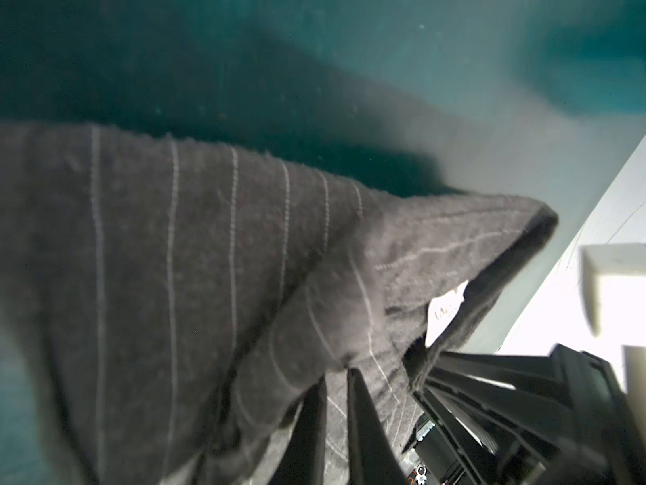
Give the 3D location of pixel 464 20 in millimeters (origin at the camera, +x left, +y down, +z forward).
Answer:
(-47, -69, 86)

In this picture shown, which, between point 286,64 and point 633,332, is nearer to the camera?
point 286,64

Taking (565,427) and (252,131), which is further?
(565,427)

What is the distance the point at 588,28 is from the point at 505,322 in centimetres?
45.2

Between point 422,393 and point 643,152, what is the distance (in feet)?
1.68

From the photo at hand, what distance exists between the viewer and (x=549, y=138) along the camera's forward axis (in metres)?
0.17

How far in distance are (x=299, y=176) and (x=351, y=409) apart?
0.06m

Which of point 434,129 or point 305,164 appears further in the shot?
point 434,129

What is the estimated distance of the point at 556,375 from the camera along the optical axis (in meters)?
0.15

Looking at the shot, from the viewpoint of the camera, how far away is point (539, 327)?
0.52 meters

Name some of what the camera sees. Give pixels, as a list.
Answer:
- grey shirt [204,273]

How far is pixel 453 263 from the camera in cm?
10.6

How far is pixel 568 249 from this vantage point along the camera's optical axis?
461mm

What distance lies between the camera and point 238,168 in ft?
0.20

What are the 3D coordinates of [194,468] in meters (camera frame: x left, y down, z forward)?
(0.035, 0.058, 0.078)

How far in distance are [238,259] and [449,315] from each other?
105 mm

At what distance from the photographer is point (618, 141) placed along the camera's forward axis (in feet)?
0.94

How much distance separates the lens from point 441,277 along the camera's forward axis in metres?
0.10
